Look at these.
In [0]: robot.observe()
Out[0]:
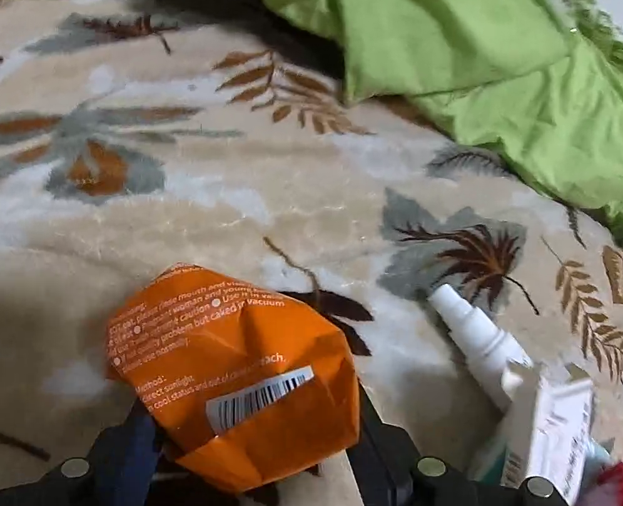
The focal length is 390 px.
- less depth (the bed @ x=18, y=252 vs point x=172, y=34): the bed @ x=18, y=252
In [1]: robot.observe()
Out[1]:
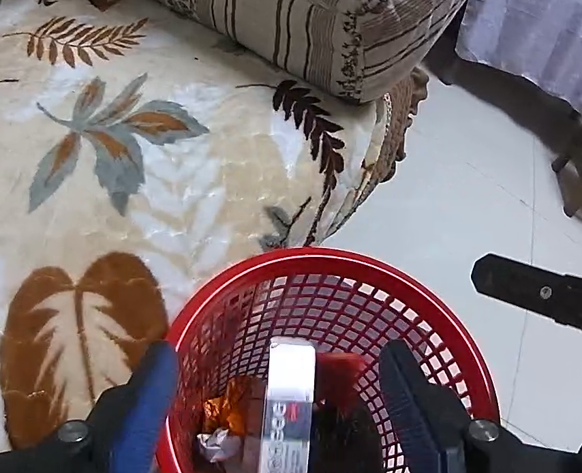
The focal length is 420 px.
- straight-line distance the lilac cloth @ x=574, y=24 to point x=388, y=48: 1576 millimetres
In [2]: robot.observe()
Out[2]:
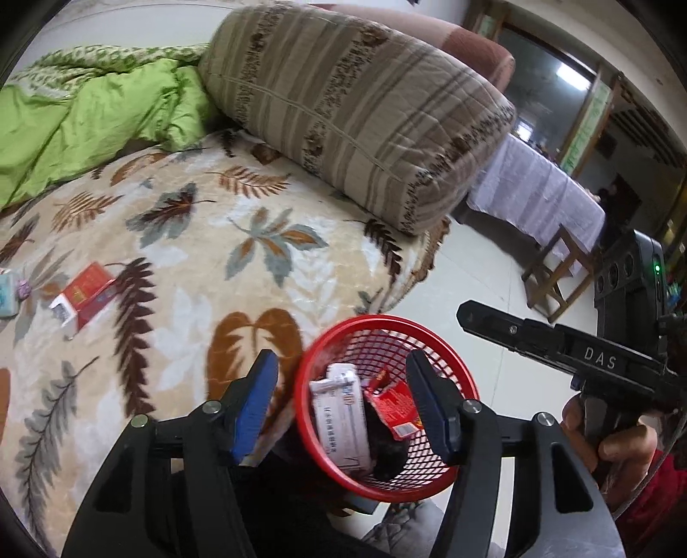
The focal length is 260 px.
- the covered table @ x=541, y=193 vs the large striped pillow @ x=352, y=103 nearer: the large striped pillow
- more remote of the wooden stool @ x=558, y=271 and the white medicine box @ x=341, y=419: the wooden stool
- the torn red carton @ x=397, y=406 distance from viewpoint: 313 millimetres
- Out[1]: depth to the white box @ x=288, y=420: 243 millimetres
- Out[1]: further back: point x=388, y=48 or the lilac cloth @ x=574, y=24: the lilac cloth @ x=574, y=24
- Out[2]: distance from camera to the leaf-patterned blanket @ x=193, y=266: 281 millimetres
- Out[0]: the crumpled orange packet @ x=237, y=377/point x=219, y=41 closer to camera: the crumpled orange packet @ x=237, y=377
